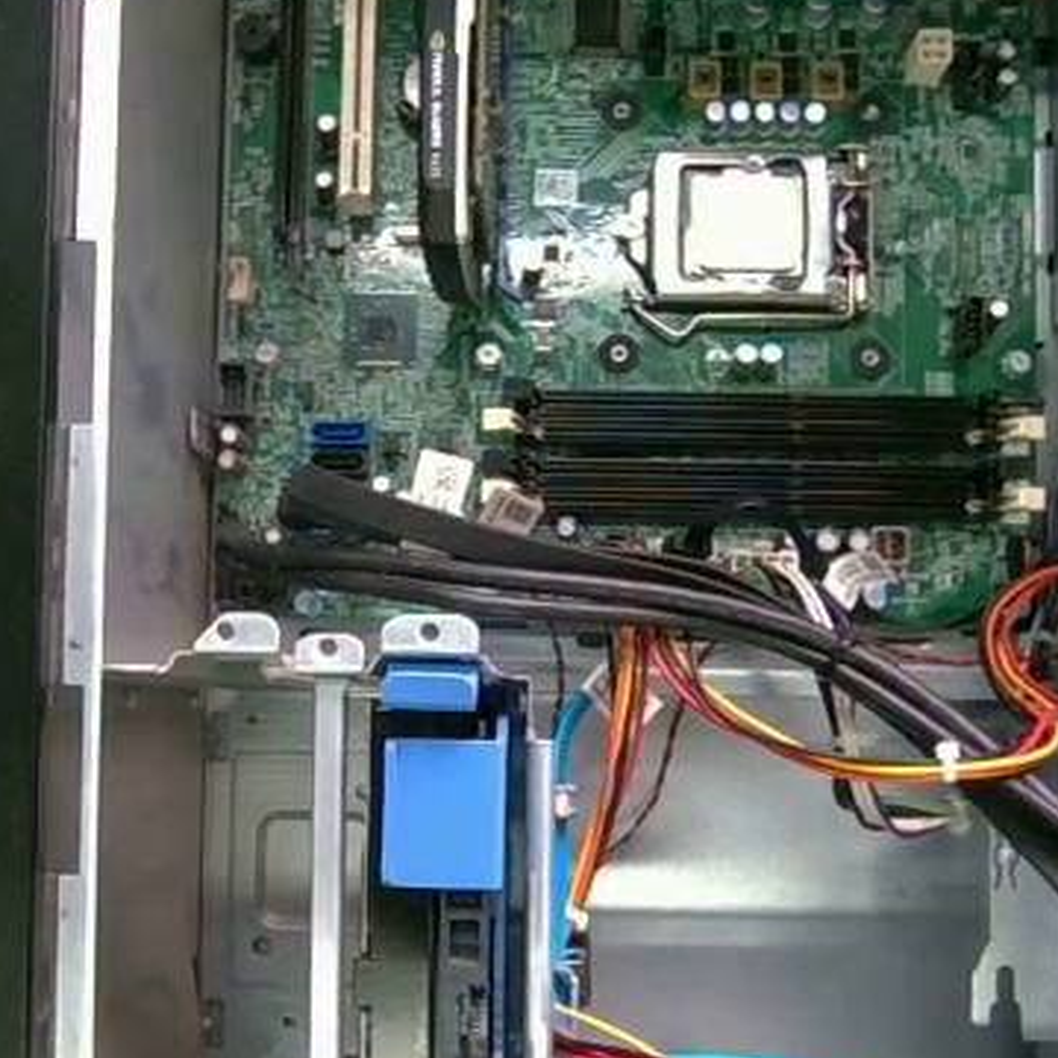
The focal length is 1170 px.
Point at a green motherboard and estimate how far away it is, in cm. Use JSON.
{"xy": [630, 63], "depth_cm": 35.3}
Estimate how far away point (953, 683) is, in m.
0.350
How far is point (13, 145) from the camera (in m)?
0.193
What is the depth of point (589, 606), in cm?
27.8
